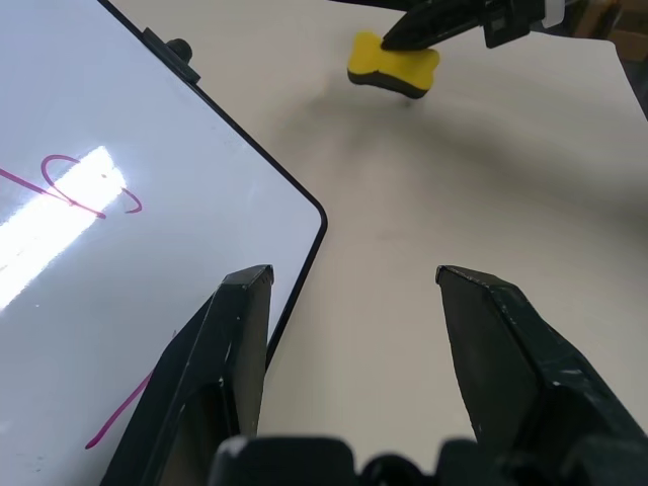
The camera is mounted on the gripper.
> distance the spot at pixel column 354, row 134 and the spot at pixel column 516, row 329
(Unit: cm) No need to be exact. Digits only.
26
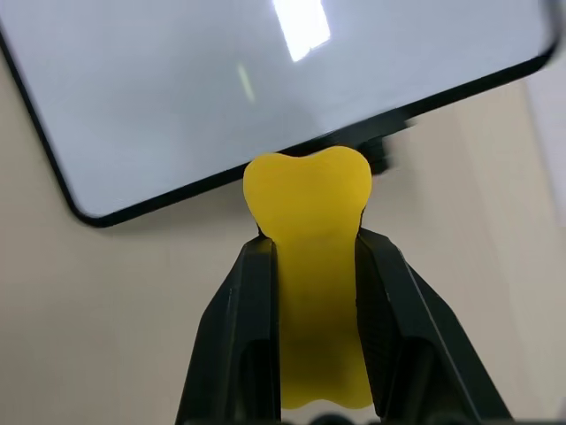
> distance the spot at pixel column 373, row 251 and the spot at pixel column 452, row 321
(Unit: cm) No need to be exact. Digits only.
2
